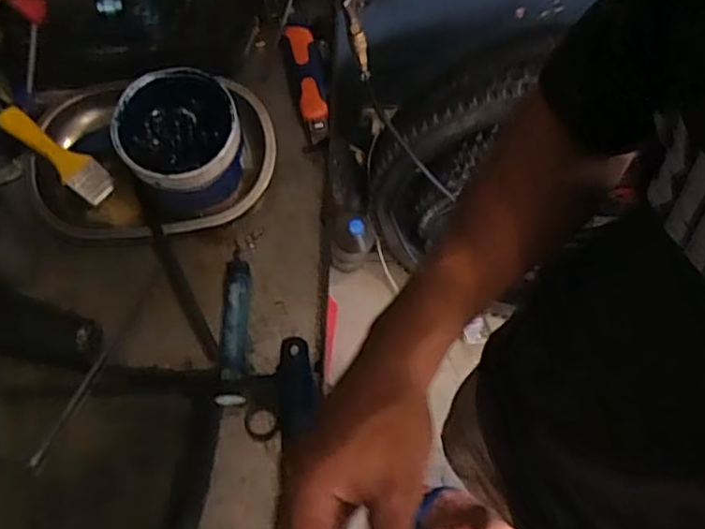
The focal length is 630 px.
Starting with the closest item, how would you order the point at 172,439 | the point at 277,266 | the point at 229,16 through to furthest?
the point at 172,439, the point at 277,266, the point at 229,16

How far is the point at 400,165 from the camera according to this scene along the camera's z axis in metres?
1.149

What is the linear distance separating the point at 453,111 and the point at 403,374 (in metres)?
0.738

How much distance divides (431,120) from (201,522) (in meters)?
0.746

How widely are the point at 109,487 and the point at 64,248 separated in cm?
20.7

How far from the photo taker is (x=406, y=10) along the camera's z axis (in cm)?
105.7

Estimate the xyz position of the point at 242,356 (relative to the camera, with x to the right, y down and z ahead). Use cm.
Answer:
(-8.7, 7.2, 51.6)

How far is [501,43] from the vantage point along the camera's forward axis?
110.7cm

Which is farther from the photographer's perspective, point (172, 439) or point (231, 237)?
point (231, 237)

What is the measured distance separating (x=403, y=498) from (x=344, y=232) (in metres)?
0.910

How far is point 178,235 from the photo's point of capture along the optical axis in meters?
0.574

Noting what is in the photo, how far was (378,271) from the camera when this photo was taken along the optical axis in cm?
146.5

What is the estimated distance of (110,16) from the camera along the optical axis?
2.078 feet

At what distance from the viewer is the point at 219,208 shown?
0.583m

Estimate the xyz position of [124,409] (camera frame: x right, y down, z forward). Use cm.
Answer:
(-17.6, 11.0, 50.3)

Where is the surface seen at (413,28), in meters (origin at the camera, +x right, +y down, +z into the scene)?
(0.109, -0.420, 1.081)

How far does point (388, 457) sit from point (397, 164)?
2.812 feet

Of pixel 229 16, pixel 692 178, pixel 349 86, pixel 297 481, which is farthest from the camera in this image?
pixel 349 86

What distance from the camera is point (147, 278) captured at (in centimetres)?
56.4

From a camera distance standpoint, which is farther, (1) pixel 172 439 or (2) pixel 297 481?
(1) pixel 172 439

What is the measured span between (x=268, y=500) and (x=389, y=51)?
2.767 feet

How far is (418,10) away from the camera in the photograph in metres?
1.060

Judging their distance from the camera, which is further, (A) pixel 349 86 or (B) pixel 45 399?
(A) pixel 349 86
